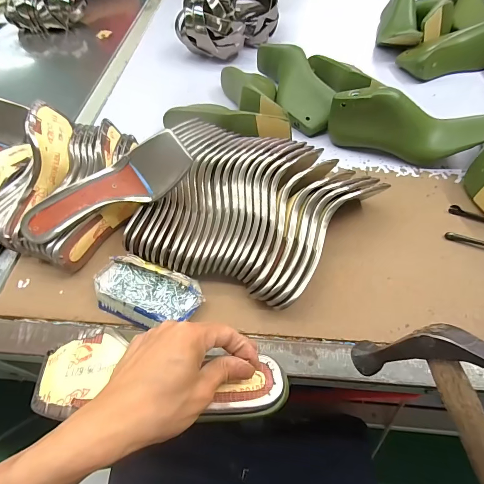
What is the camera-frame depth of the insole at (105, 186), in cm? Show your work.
Edge pixels: (27, 240), (185, 148)
Real size parallel to the image plane ≈ 23.9 cm
Size in pixels = √((185 - 27)² + (240 - 148)²) = 183 px
Focal length ≈ 320 px
Depth = focal length · real size / size in pixels = 320 · 23.9 / 183 = 41.8 cm
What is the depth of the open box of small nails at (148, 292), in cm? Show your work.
Edge pixels: (97, 275), (194, 312)
Real size parallel to the image plane ≈ 13.2 cm
Size in pixels = √((194 - 97)² + (312 - 275)²) = 104 px
Depth = focal length · real size / size in pixels = 320 · 13.2 / 104 = 40.6 cm
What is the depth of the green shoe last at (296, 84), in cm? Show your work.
Edge pixels: (267, 43), (325, 130)
Real size parallel to the image plane ≈ 19.7 cm
Size in pixels = √((325 - 267)² + (130 - 43)²) = 105 px
Depth = focal length · real size / size in pixels = 320 · 19.7 / 105 = 60.0 cm
